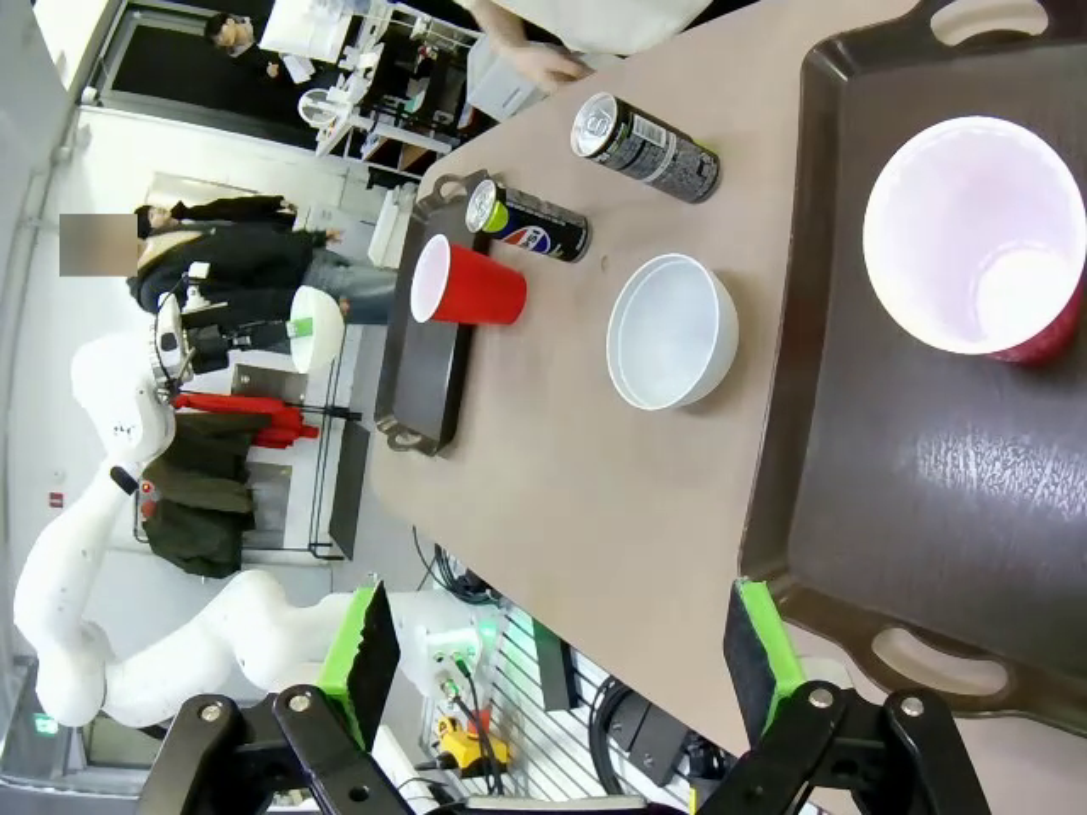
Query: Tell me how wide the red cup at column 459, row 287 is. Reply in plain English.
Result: roughly 7.8 centimetres
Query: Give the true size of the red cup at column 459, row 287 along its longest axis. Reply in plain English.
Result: About 12.4 centimetres.
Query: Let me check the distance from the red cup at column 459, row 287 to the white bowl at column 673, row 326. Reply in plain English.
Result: The distance is about 24.3 centimetres.
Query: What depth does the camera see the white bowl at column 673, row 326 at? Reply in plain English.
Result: 47.1 centimetres or so.
